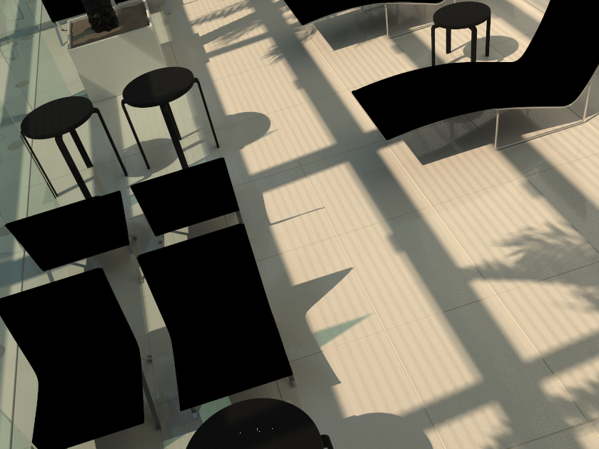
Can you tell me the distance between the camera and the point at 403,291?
14.8 feet

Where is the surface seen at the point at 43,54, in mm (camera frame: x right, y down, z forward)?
(-2965, -1923, 7688)

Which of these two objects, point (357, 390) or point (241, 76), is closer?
point (357, 390)

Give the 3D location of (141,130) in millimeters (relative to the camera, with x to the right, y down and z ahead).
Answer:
(-1747, -1012, 7170)

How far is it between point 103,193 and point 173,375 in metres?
2.65

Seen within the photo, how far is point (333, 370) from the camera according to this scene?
160 inches

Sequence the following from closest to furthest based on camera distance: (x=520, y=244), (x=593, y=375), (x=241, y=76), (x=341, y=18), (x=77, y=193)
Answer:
(x=593, y=375), (x=520, y=244), (x=77, y=193), (x=241, y=76), (x=341, y=18)

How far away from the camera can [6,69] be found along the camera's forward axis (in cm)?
750

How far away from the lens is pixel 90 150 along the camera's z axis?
7.03 metres

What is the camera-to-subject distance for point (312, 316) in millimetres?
4477

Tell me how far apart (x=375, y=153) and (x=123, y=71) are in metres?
3.54

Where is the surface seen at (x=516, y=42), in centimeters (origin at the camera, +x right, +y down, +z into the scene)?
(232, -190, 713)

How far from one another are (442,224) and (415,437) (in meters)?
1.98

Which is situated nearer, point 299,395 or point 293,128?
point 299,395

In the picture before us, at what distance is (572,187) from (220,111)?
3795 mm

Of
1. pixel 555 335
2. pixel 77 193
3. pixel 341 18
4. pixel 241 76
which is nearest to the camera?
pixel 555 335

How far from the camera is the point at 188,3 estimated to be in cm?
995

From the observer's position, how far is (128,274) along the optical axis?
5.24 m

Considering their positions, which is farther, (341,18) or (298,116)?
(341,18)

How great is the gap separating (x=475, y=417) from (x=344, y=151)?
10.4 feet

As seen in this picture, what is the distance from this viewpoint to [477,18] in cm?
652

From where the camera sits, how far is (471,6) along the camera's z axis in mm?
6773

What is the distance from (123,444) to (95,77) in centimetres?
515
